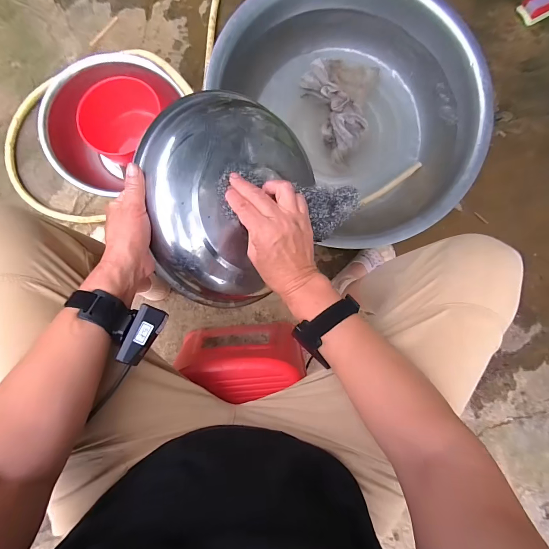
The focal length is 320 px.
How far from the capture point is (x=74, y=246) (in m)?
0.42

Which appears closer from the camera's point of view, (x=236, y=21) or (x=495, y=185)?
(x=236, y=21)

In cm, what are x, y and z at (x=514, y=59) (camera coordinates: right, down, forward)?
(69.5, -62.4, 92.7)

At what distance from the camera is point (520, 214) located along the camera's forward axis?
0.90 meters

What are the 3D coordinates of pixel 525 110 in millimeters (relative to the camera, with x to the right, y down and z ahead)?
(720, -471, 917)

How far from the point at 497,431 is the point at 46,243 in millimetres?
1133

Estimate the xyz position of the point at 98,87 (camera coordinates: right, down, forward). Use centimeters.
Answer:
(-41.7, -44.3, 75.7)

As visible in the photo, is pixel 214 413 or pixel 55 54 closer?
pixel 214 413

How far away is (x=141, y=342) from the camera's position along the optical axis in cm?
36.7

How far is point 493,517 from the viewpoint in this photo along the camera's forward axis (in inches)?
9.37

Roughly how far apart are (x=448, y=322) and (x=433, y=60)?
2.443 ft

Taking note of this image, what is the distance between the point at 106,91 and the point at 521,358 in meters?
1.28

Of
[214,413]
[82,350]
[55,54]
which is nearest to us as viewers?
[82,350]

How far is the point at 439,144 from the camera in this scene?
0.83 metres

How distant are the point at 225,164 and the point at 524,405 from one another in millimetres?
1027

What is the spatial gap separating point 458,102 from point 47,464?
1024mm

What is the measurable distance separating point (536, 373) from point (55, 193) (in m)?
1.40

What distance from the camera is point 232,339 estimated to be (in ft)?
2.80

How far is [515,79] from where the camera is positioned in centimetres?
92.8

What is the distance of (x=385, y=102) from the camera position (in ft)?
2.79

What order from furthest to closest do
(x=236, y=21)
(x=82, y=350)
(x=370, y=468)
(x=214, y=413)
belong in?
(x=236, y=21) > (x=214, y=413) > (x=370, y=468) > (x=82, y=350)

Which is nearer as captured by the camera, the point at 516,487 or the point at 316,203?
the point at 316,203

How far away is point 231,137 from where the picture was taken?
0.43 m
